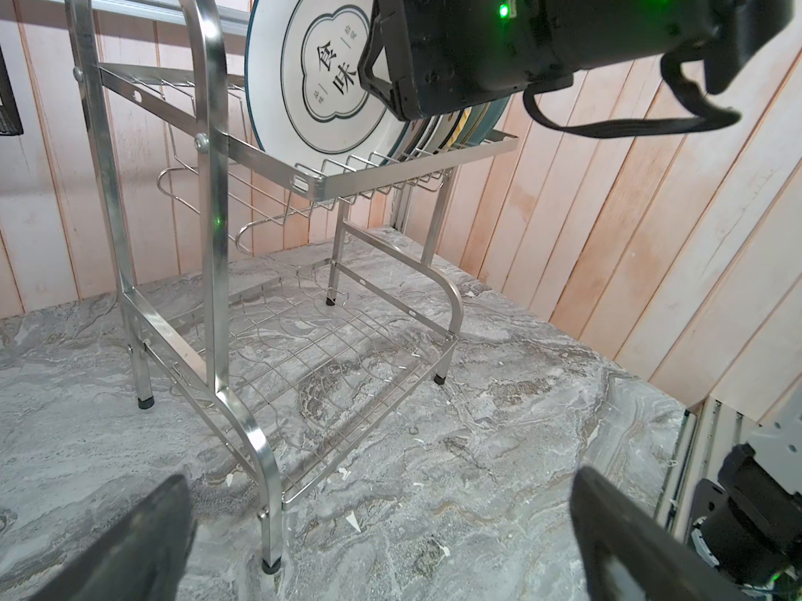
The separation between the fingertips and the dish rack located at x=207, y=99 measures 7.6 inches.
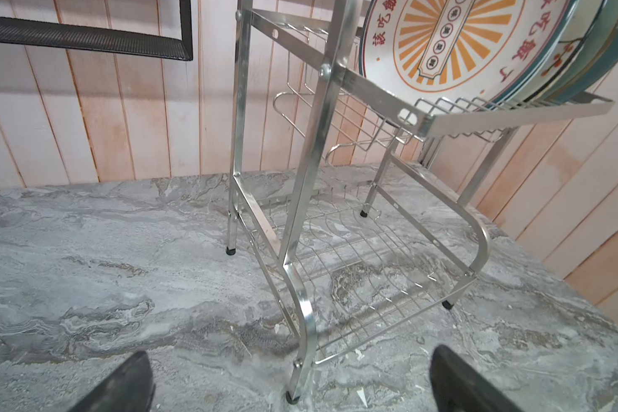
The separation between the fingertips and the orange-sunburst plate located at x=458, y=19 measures 12.5 inches.
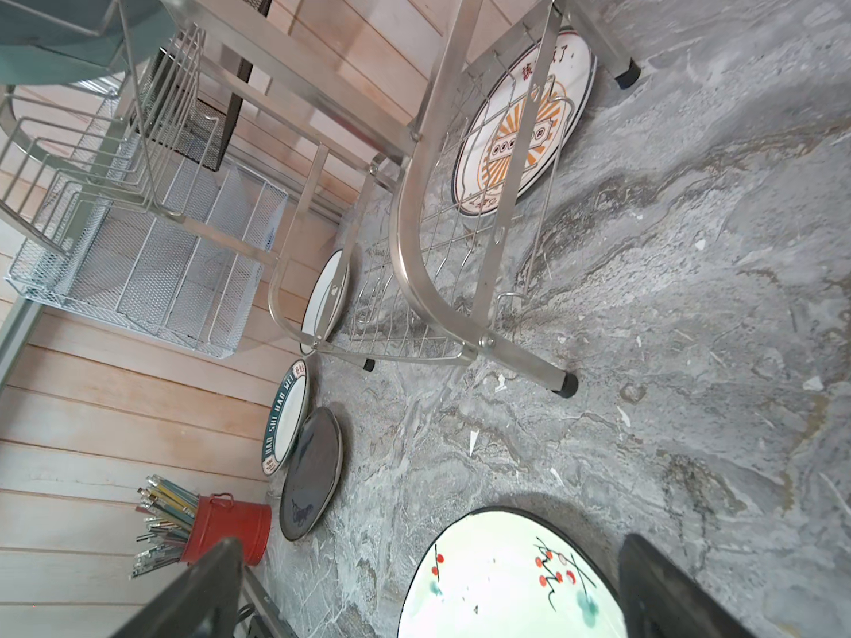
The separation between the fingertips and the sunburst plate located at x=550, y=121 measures 14.5 inches.
